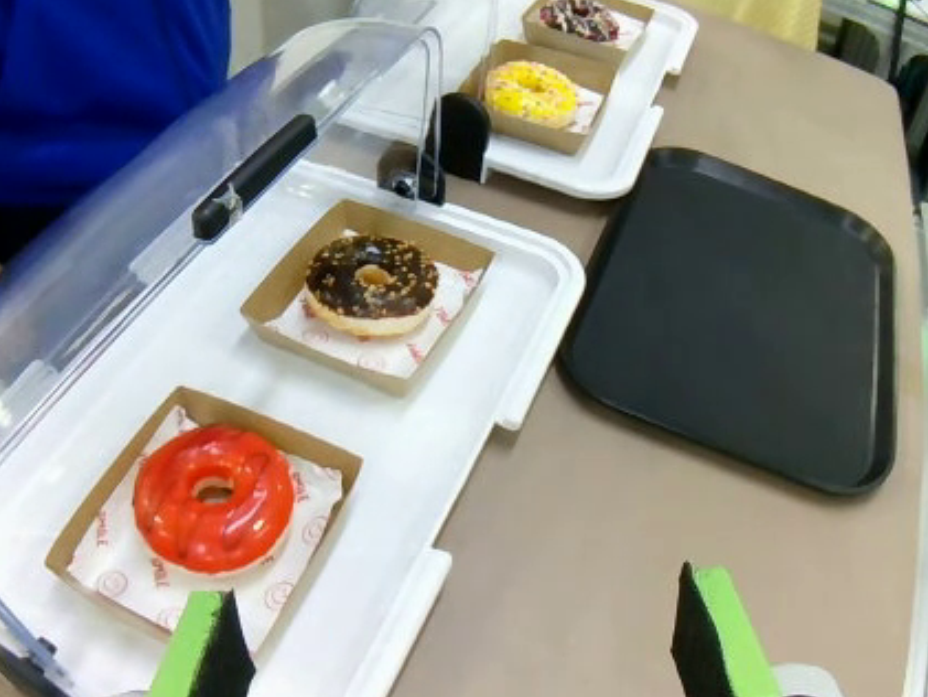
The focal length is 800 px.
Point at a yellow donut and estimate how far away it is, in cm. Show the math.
Position in the image: (534, 91)
Endpoints: (487, 77), (575, 105)
Size in the image = √((575 - 487)² + (105 - 77)²) = 92 px
Real size ≈ 9.0 cm
Distance from the camera = focal length × real size / size in the image = 800 × 9.0 / 92 = 78.3 cm
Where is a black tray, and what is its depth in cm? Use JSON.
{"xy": [735, 320], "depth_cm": 59.4}
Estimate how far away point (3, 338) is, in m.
0.312
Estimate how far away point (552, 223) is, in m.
0.660
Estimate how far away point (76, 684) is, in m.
0.376
